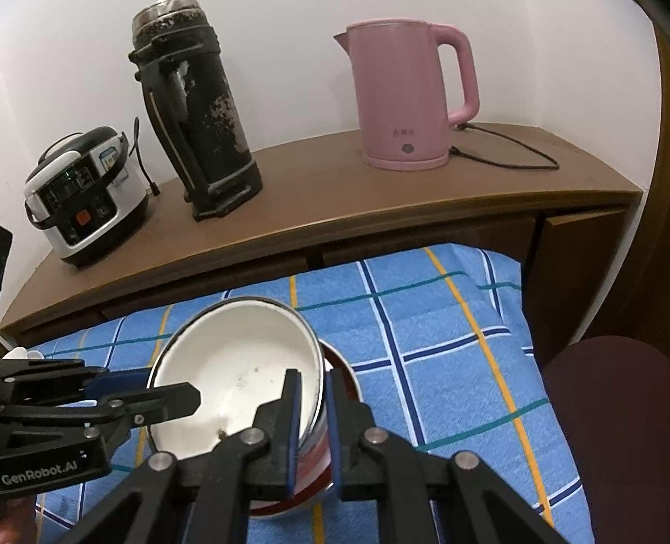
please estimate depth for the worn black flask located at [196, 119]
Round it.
31 cm
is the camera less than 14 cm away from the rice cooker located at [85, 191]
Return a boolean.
false
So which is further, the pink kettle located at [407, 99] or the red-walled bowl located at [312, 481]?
the pink kettle
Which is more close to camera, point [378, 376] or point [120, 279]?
point [378, 376]
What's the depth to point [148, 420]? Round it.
11 cm
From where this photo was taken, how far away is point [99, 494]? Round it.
15 cm
